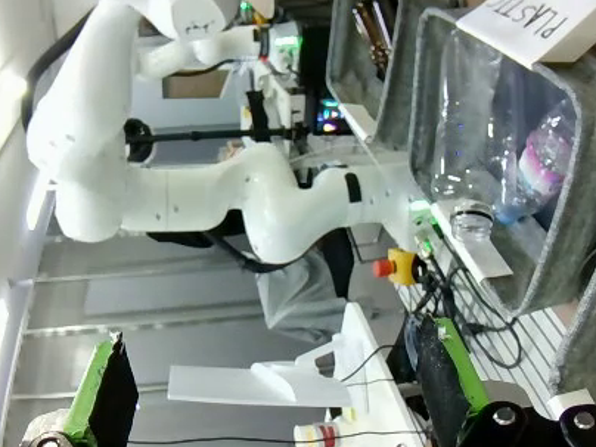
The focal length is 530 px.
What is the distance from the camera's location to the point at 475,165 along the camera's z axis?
64.9 cm

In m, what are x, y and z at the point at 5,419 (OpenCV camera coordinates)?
(-1.742, 1.199, 2.751)

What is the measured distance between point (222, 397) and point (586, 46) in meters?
0.880

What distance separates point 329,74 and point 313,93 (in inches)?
49.25

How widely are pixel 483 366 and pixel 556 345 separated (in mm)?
236

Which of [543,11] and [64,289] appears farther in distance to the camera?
[64,289]

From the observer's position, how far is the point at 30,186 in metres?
4.061

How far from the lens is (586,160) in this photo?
0.359m

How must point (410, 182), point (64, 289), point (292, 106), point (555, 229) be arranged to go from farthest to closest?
point (64, 289), point (292, 106), point (410, 182), point (555, 229)

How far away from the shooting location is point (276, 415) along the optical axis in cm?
340.8

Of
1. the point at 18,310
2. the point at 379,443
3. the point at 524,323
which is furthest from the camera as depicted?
the point at 18,310

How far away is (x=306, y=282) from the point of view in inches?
113.45

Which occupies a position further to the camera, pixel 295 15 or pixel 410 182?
pixel 295 15

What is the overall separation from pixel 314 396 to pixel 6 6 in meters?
3.891

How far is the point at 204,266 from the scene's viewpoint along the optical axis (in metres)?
4.477

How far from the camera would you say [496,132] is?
60.6 cm

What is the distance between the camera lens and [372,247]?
223.9 cm

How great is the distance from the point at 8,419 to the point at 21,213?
1667 millimetres

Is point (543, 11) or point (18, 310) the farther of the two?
point (18, 310)

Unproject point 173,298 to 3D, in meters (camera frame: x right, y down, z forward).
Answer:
(-0.965, 0.589, 4.080)

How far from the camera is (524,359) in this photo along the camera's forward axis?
31.11 inches

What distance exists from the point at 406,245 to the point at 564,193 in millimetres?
671

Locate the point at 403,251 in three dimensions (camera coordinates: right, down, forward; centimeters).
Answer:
(22.6, 6.0, 113.3)
